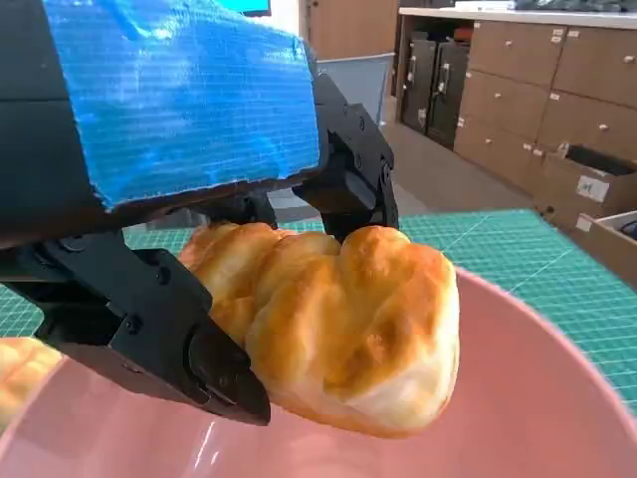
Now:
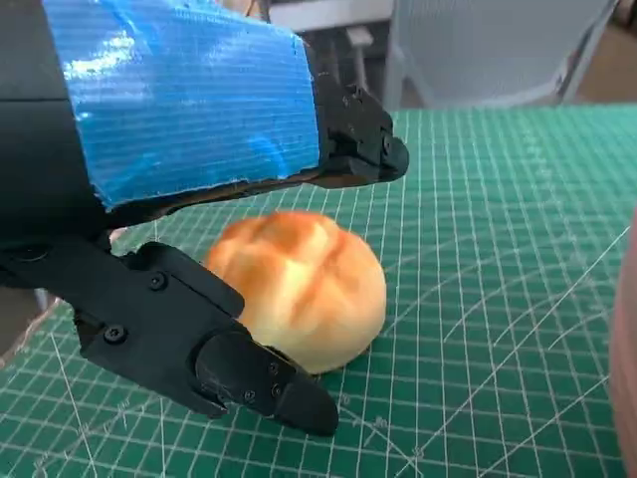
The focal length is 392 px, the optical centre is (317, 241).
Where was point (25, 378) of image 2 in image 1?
out of view
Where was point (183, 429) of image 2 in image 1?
out of view
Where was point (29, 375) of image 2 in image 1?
out of view
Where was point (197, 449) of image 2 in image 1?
out of view
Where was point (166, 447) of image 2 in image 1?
out of view
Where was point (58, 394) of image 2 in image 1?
out of view
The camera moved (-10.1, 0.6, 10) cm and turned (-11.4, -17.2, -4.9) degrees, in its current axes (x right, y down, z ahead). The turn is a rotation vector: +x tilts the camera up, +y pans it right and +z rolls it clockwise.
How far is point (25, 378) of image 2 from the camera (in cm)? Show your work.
Match in image 1: out of view, so can't triangulate
Depth by eye ≈ 17.4 cm
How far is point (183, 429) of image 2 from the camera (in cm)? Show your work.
Match in image 1: out of view, so can't triangulate
Depth by eye ≈ 14.7 cm
